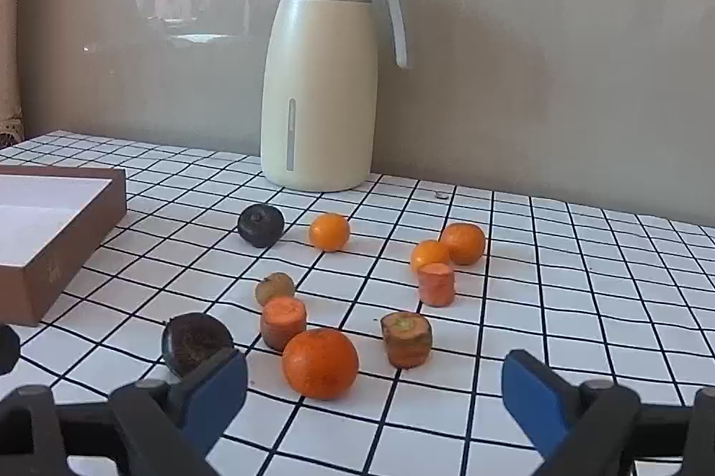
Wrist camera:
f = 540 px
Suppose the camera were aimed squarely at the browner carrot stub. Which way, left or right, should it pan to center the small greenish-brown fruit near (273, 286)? Left
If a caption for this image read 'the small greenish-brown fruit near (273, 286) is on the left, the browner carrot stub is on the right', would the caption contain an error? No
